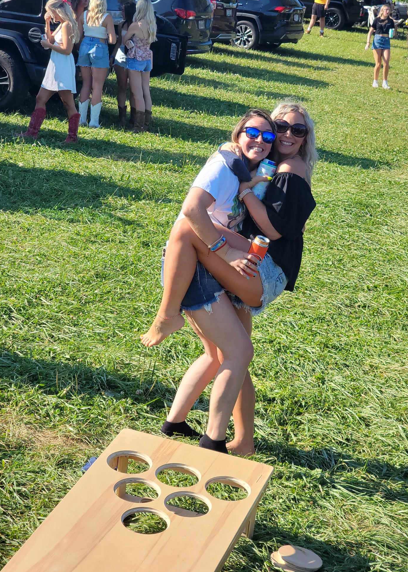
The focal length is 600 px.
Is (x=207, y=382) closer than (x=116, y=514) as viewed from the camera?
No

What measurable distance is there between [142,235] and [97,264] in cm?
76

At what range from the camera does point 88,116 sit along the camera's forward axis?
9.11 metres

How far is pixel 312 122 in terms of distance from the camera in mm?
2877

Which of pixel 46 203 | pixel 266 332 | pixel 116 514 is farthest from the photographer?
pixel 46 203

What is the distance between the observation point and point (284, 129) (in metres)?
2.81

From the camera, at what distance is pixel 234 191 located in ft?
8.63

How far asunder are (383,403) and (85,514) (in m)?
2.23

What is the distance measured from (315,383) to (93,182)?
3677 mm

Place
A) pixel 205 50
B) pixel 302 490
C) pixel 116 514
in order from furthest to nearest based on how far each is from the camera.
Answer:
pixel 205 50 > pixel 302 490 > pixel 116 514

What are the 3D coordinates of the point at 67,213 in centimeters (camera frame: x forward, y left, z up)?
(565, 128, 68)

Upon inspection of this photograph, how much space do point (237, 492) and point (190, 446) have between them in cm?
61

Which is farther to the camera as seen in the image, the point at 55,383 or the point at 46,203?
the point at 46,203

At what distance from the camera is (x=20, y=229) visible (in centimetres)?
524

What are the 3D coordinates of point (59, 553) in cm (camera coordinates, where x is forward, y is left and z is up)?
(187, 45, -83)

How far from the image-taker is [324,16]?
22958 mm

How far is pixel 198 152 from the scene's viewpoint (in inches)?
316

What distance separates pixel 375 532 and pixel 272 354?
1.53 meters

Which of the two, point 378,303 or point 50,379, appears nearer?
point 50,379

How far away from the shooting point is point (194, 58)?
50.0 feet

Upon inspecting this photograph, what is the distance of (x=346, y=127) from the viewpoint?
1093 centimetres

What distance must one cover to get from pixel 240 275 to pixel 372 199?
5.09 m

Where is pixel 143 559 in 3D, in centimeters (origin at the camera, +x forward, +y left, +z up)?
(190, 19, -86)
